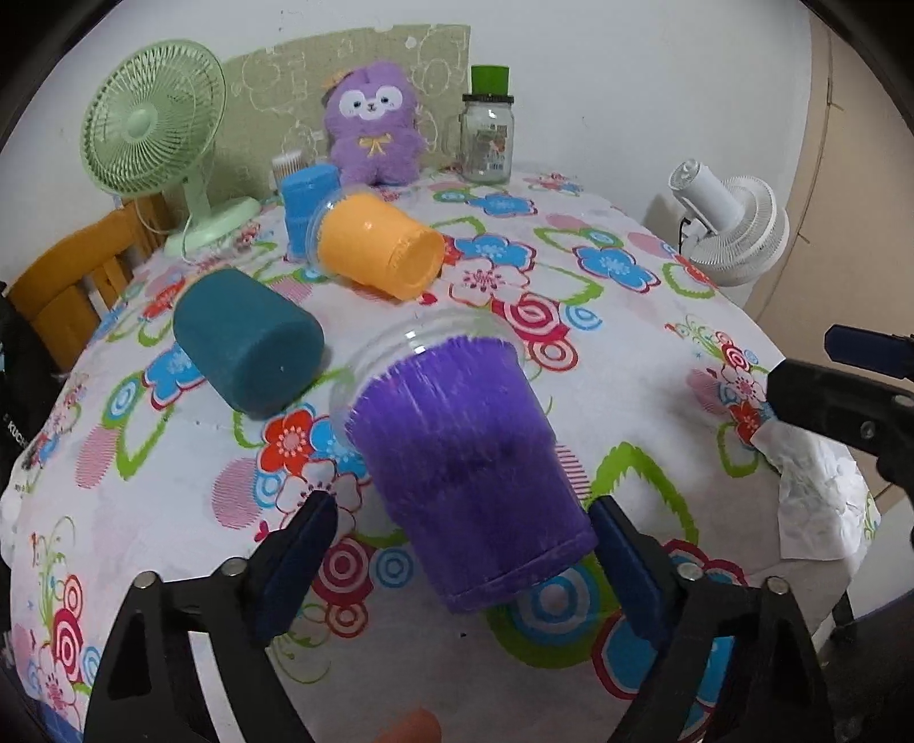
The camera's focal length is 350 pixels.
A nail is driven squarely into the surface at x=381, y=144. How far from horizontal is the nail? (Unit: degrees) 15 degrees
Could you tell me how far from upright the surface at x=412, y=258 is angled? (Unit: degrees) 9 degrees
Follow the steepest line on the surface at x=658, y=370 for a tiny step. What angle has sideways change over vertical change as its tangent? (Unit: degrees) 90 degrees
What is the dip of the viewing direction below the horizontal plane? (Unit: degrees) 46 degrees
